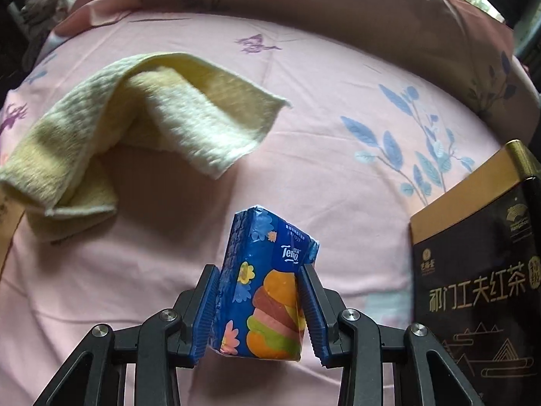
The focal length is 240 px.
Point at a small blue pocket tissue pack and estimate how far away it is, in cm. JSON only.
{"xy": [259, 319], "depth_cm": 9.8}
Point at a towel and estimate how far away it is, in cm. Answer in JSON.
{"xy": [176, 101], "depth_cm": 12.2}
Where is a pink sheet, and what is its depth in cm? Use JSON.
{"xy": [318, 171], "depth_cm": 17.8}
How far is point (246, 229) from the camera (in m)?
0.11
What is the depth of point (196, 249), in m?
0.14
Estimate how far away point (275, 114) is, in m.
0.15
